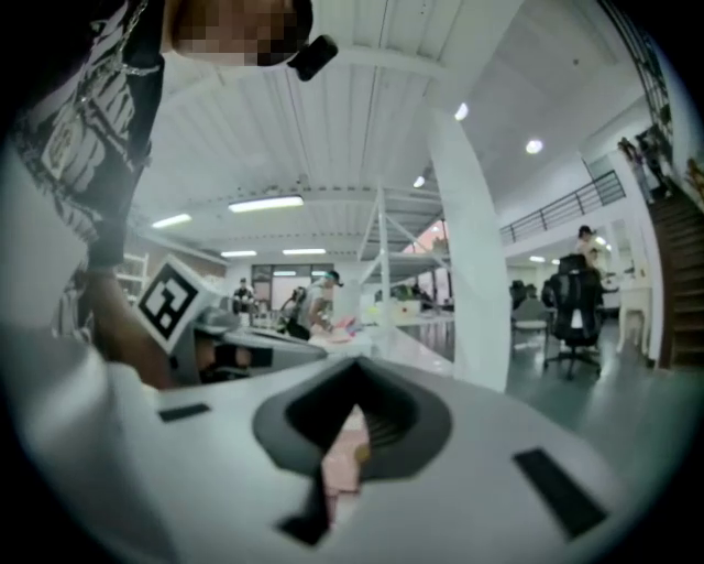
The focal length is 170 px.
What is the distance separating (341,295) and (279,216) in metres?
3.146

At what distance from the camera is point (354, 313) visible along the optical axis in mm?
5384

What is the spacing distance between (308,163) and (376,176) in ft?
3.227

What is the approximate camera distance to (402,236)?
71.20 inches

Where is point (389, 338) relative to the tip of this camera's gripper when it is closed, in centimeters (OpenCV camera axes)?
(19.3, 30.9, 80.9)

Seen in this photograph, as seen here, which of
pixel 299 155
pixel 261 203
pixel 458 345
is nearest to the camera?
pixel 458 345

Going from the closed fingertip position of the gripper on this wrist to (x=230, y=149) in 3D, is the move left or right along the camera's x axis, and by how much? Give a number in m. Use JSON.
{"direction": "left", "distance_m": 1.528}

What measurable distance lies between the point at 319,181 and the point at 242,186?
1.263 metres

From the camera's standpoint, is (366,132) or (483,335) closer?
(483,335)

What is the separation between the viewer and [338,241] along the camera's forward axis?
4.444m

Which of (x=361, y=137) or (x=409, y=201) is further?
(x=361, y=137)

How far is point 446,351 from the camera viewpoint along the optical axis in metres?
2.406

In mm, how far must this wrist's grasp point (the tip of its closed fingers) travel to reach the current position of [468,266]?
959

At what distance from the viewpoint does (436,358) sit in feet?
4.110

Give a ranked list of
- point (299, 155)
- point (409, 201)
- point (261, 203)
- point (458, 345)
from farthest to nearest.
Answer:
1. point (261, 203)
2. point (299, 155)
3. point (409, 201)
4. point (458, 345)

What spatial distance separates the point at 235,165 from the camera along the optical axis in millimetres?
1678

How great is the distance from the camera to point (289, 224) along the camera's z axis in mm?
3627

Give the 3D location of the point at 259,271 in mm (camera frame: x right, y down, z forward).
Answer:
(-3068, -150, 4673)

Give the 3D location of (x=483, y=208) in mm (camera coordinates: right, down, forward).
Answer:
(759, -409, 817)

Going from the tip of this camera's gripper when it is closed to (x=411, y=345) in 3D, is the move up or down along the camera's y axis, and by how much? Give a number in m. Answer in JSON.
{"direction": "down", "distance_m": 0.701}

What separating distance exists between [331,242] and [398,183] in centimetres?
254.3

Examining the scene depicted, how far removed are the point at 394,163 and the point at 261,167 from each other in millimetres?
1803

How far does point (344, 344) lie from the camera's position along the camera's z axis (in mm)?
1412

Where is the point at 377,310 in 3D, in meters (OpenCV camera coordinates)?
(0.155, 0.262, 1.262)

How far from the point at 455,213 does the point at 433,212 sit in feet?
1.311

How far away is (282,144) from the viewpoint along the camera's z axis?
4.979ft

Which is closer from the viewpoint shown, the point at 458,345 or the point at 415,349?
the point at 458,345
